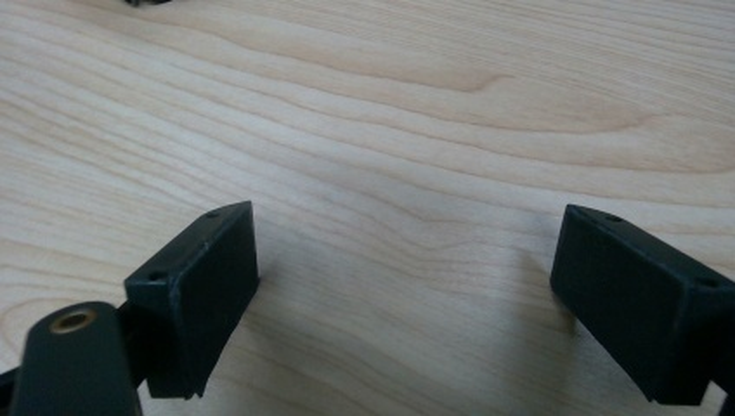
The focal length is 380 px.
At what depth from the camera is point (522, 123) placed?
12.7 centimetres

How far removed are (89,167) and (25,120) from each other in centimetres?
3.5

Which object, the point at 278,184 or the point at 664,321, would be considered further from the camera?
the point at 278,184

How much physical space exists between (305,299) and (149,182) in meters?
0.063

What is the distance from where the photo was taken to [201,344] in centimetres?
6.6

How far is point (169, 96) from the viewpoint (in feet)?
0.437

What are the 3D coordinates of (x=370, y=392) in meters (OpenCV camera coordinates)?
(0.001, 0.044, 0.090)

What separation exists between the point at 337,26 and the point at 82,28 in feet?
0.337

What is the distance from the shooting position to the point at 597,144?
12.3cm

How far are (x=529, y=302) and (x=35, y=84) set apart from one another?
0.597ft

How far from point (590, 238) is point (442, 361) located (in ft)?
0.146

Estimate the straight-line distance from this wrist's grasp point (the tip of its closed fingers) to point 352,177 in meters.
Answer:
0.021

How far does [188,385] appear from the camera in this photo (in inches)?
2.46

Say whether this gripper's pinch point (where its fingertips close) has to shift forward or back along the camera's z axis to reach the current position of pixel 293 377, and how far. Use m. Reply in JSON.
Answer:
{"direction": "back", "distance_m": 0.021}

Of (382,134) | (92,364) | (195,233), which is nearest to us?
(92,364)

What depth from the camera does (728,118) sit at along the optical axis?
12.7 cm

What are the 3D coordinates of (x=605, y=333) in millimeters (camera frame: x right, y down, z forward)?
(47, 25, 74)

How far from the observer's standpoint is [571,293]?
0.090m

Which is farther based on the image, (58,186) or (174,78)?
(174,78)

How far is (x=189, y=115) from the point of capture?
12.9 cm

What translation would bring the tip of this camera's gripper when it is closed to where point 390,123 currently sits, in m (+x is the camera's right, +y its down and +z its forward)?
(-0.001, -0.035, 0.015)

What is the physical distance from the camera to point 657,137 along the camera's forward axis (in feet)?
0.407

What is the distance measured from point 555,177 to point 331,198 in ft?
0.229

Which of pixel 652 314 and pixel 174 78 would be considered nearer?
pixel 652 314

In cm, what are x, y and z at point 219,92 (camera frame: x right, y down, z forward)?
(-5.3, -4.1, 13.4)

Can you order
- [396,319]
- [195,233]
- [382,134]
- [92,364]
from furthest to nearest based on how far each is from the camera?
[382,134] → [396,319] → [195,233] → [92,364]

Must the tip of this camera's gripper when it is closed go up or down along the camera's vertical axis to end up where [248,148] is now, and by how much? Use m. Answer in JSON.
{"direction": "up", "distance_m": 0.026}
